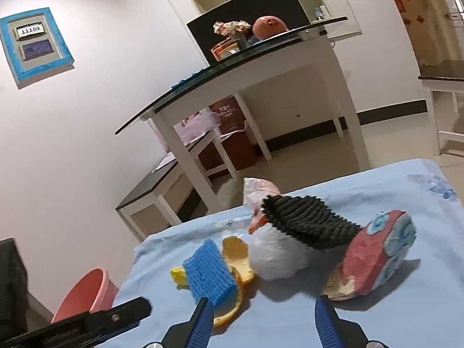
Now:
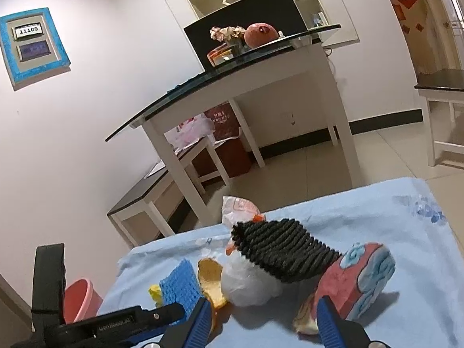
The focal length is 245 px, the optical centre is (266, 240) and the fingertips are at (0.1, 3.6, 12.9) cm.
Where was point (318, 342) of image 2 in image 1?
[349, 309]
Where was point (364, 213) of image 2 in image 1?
[381, 191]
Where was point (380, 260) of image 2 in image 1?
[403, 226]
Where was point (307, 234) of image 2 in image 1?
[329, 210]
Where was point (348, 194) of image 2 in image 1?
[364, 174]
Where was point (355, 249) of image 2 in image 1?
[380, 217]
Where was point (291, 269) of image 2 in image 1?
[322, 236]
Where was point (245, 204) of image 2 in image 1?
[266, 184]
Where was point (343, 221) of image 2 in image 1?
[362, 198]
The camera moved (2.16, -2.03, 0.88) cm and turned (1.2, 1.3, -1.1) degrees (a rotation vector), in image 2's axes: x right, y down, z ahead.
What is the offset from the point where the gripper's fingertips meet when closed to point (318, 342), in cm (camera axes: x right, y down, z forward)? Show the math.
Match in image 1: (349, 309)
Lens distortion: too large to triangulate
Depth ≈ 18.6 cm
Right of the camera ≈ 4.3 cm
Down from the camera ≈ 8.5 cm
Offset = (right, down, depth) − fingertips = (4.3, 8.5, 18.6) − (0.1, 3.6, 12.9) = (4.2, 4.9, 5.7) cm
Would closing now pinch that exact spot? no
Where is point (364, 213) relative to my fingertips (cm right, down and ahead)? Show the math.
Match in image 1: (381, 191)
Lens distortion: too large to triangulate
Depth ≈ 26.2 cm
Right of the camera ≈ 11.2 cm
Down from the camera ≈ -3.0 cm
Offset = (right, down, depth) − fingertips = (11.2, -3.0, 26.2) − (0.1, 3.6, 12.9) = (11.1, -6.6, 13.3) cm
Would closing now pinch that exact spot? no
